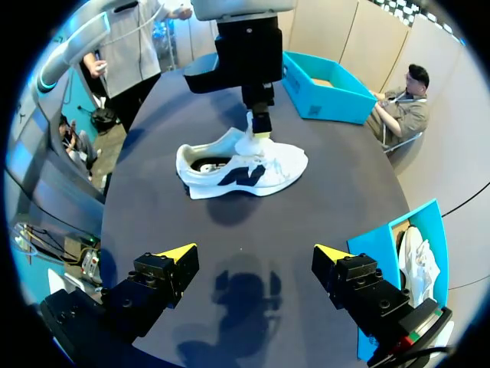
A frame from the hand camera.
> i need the depth for the insole near (210,164)
343 millimeters
> Quick check: width of the shoe near (259,166)?
125 millimeters
